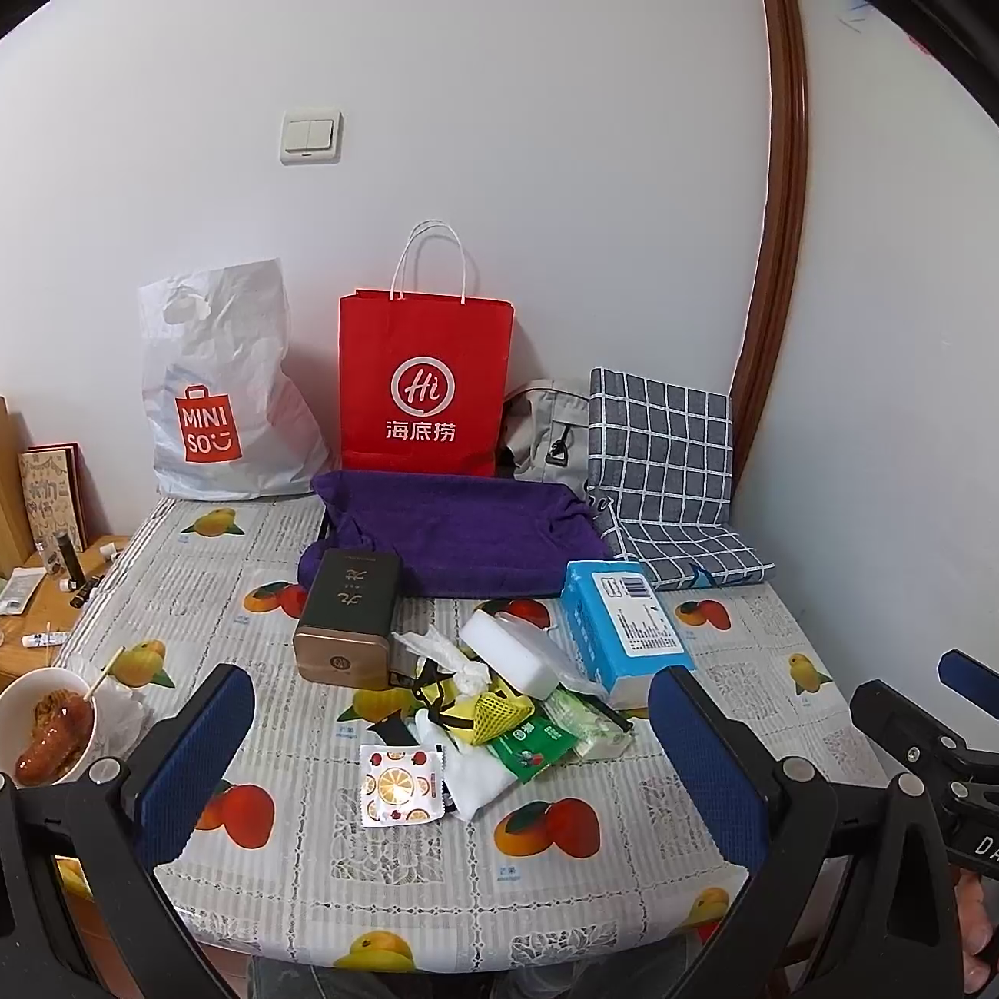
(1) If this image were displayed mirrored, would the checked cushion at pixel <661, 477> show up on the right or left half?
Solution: left
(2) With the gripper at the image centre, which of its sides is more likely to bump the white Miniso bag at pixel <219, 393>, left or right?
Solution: left
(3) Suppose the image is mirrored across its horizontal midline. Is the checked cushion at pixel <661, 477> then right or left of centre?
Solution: right
